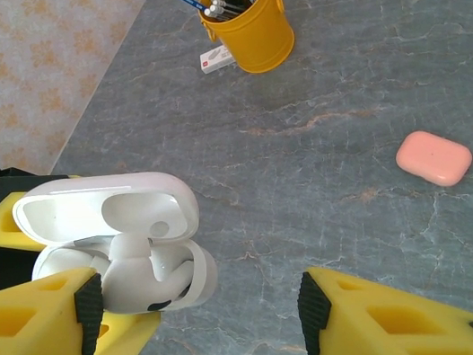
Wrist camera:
The side offset from the fingertips to the pink case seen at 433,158 works out to 22.8cm right.
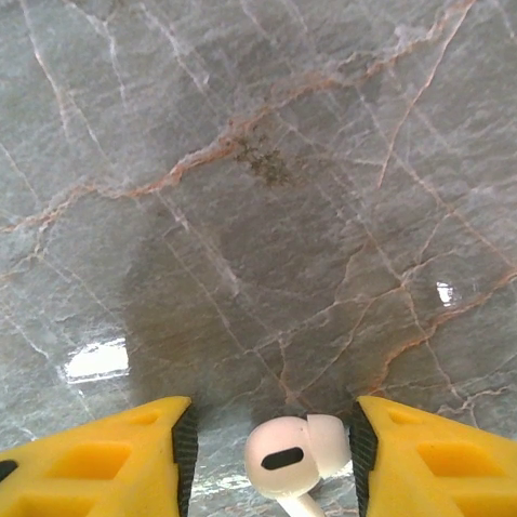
The side offset from the fingertips to the white earbud works out to 0.4cm right.
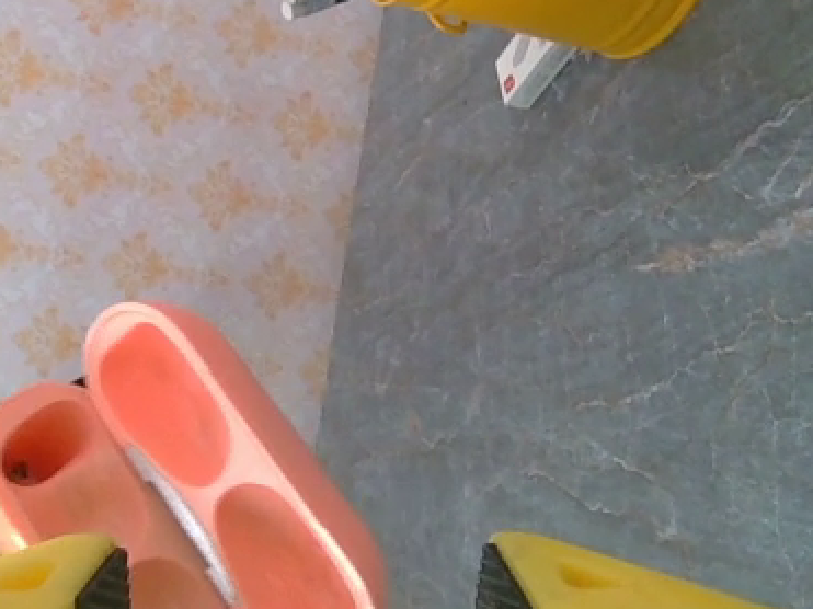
The side offset from the fingertips to the case seen at 182,542 works out to 1.7cm left.
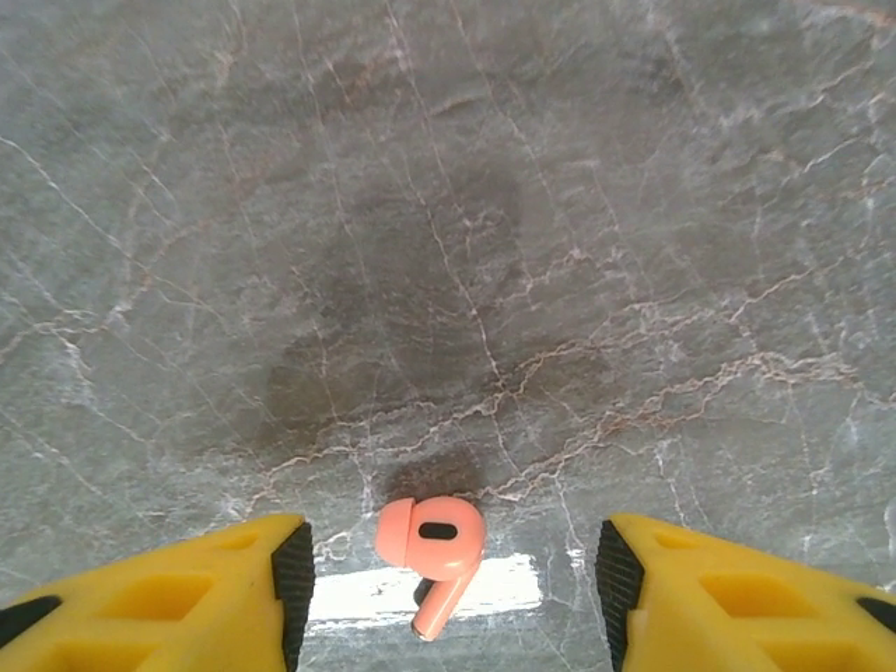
The side offset from the fingertips to the pink earbud works out to 0.5cm left.
